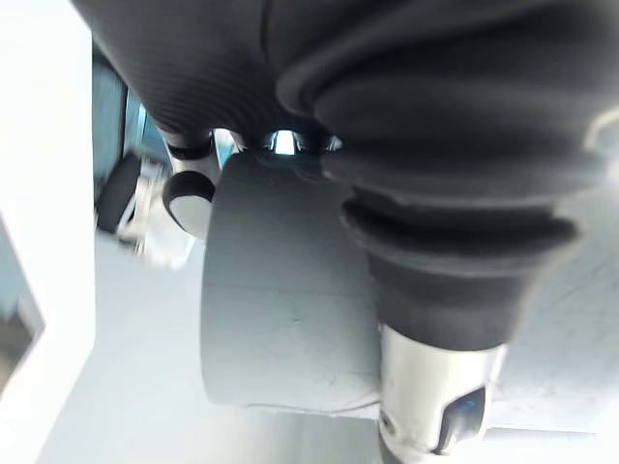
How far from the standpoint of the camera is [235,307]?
8.3cm

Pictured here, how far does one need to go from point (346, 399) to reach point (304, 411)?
14mm

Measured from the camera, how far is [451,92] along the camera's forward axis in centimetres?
4.3

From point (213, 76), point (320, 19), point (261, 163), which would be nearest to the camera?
point (320, 19)

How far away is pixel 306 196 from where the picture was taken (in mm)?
86

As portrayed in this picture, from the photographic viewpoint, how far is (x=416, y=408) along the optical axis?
0.233 feet

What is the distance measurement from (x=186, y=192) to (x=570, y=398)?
144 millimetres

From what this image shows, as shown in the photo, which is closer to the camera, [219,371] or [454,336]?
[454,336]

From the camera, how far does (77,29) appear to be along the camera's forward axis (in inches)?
7.56

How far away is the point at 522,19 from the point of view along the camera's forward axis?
37 mm

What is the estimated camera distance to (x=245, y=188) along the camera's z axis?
0.089 metres

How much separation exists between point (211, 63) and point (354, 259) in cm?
5.7

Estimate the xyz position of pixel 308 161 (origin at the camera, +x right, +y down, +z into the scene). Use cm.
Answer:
(-0.3, -2.5, 9.2)

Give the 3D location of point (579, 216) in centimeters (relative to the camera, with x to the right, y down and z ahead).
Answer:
(6.8, -0.7, 7.5)

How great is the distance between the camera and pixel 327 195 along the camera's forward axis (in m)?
0.084

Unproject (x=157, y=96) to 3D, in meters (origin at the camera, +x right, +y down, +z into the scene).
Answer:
(-0.041, -0.037, 0.074)

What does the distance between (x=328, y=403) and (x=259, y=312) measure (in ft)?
0.115

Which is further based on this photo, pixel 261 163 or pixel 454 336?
pixel 261 163

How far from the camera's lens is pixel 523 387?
8.7 cm

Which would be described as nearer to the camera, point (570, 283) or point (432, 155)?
point (432, 155)

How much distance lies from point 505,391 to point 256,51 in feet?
0.363

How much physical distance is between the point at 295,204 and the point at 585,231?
0.253 ft

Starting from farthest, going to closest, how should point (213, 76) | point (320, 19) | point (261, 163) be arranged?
point (261, 163), point (213, 76), point (320, 19)
